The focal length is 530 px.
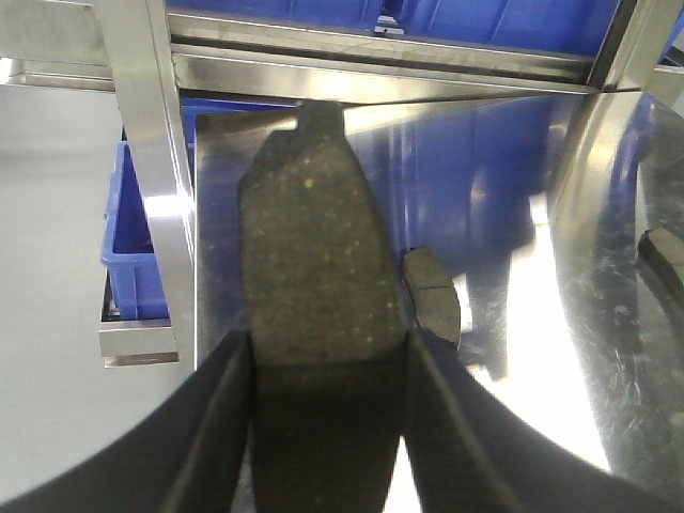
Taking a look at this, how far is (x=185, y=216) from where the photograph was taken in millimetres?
687

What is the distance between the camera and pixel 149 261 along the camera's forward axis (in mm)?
839

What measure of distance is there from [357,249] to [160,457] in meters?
0.056

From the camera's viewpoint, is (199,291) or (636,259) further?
(636,259)

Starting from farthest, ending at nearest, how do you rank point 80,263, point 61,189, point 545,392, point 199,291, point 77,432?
1. point 61,189
2. point 80,263
3. point 77,432
4. point 199,291
5. point 545,392

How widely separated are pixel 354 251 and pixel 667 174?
1.915ft

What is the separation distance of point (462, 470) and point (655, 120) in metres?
0.721

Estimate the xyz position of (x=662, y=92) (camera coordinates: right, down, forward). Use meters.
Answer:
(0.512, -0.217, 0.810)

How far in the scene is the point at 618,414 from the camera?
1.147 ft

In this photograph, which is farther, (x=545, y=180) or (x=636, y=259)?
(x=545, y=180)

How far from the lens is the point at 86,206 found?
5.869 feet

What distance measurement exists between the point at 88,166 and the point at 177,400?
2090mm

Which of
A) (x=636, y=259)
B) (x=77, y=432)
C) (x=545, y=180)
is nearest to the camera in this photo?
(x=636, y=259)

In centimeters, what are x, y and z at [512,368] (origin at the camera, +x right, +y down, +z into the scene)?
(12.9, 9.5, 37.1)

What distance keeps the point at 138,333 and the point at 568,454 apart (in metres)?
0.927

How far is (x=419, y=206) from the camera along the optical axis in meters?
0.503

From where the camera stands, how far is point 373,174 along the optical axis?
0.538m

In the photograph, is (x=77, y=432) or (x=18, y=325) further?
(x=18, y=325)

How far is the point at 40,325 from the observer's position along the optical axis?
140.4cm

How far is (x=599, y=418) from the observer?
346 millimetres

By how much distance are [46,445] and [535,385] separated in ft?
3.792

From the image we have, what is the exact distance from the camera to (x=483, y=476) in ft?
0.221

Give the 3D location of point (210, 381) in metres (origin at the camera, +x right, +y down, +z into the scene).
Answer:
(-0.021, 0.026, 0.094)
